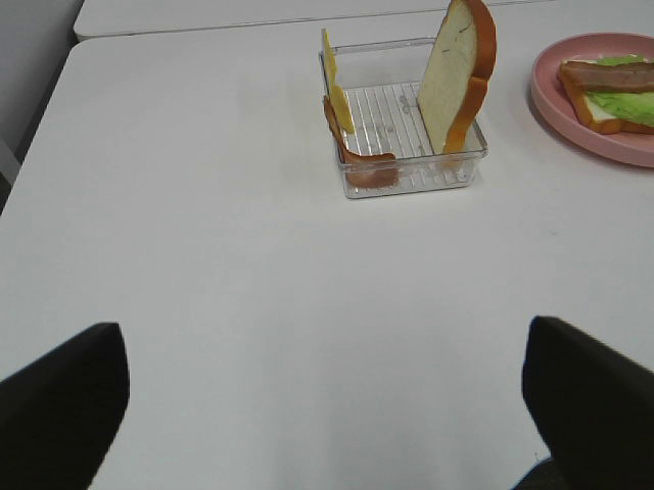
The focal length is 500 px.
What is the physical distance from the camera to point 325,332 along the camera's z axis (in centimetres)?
39.1

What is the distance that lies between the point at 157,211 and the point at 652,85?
0.507 metres

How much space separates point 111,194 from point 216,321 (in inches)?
7.37

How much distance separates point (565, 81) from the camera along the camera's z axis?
54.5cm

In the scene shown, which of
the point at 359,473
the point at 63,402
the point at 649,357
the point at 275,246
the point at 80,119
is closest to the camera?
the point at 63,402

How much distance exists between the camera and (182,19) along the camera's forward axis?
0.706 m

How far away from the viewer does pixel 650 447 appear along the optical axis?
80mm

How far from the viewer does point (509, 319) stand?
15.47 inches

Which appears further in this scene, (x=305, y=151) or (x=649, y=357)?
(x=305, y=151)

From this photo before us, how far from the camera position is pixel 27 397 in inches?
3.30

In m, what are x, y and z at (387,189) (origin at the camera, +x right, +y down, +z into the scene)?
(0.059, -0.032, 0.477)

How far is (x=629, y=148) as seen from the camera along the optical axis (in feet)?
1.546

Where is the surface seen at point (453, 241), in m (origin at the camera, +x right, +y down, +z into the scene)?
(0.112, 0.017, 0.443)

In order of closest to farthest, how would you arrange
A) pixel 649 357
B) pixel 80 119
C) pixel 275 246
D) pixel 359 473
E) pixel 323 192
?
1. pixel 359 473
2. pixel 649 357
3. pixel 275 246
4. pixel 323 192
5. pixel 80 119

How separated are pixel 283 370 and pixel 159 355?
0.313 ft

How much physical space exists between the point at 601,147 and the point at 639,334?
19.1 centimetres

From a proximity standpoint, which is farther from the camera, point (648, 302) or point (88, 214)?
point (88, 214)

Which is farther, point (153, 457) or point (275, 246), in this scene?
point (275, 246)

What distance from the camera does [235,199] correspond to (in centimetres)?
48.5

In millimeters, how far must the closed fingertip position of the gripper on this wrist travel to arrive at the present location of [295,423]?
252

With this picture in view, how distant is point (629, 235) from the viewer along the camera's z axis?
1.443ft

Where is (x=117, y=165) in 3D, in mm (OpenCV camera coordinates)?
(-214, -58, 522)

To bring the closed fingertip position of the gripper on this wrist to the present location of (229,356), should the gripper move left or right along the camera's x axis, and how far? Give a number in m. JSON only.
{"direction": "left", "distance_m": 0.072}

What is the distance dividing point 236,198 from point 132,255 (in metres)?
0.107

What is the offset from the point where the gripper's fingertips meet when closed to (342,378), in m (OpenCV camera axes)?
(0.013, 0.081, 0.246)

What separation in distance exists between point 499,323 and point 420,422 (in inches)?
3.99

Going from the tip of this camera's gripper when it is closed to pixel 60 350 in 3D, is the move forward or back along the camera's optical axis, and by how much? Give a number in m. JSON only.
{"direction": "back", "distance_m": 0.020}
